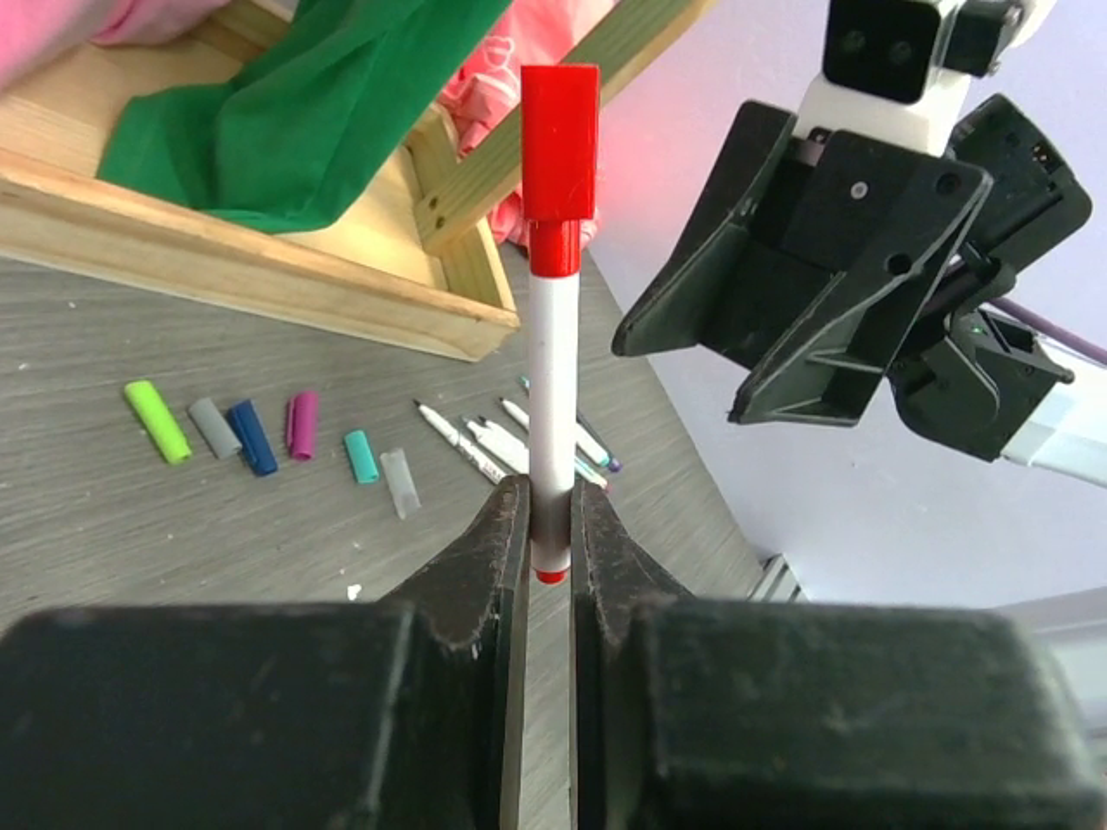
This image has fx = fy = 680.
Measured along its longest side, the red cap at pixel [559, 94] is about 3.3 cm.
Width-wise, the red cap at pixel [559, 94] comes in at 1.1 cm.
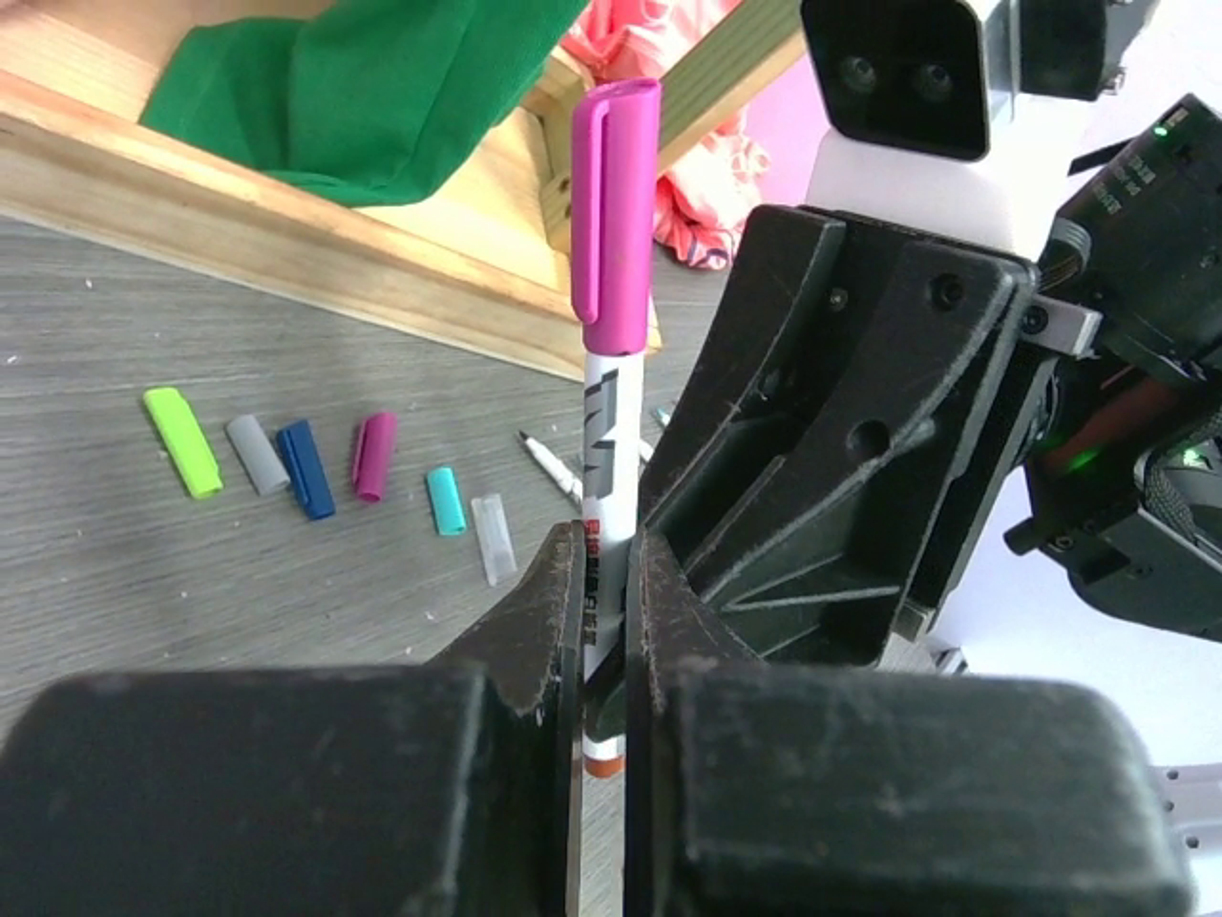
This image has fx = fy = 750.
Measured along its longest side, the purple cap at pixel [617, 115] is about 4.0 cm.
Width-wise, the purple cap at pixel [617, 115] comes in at 1.2 cm.
